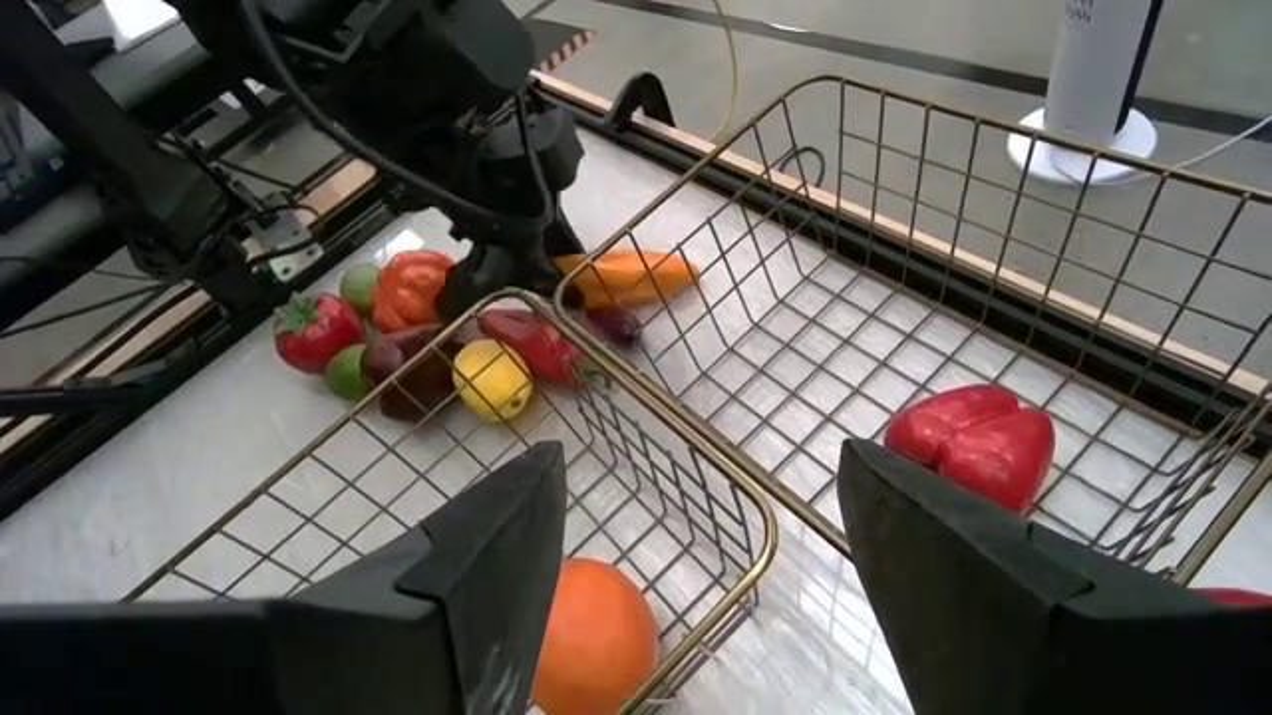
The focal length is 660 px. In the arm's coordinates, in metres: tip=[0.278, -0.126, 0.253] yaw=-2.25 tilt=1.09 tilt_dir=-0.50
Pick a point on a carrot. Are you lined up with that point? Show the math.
Carrot: pixel (617, 285)
Going straight down, the gripper lands: below the image
Error right in the image ≈ -0.105 m
Error up in the image ≈ 0.294 m
Image right, in the arm's axes = (cos(yaw), sin(yaw)) = (cos(-2.25), sin(-2.25)) = (-0.628, -0.778)
Image up, in the arm's axes = (-sin(yaw), cos(yaw)) = (0.778, -0.628)
Move = error right · image right + error up · image up = -0.105 · (-0.628, -0.778) + 0.294 · (0.778, -0.628) = (0.295, -0.103) m
Goal = tip + move = (0.278, -0.126) + (0.295, -0.103) = (0.573, -0.229) m
Distance to move = √(0.295² + (-0.103)²) = 0.312 m
Lined up (within 0.02 m)? 0.312 ≥ 0.02, so no
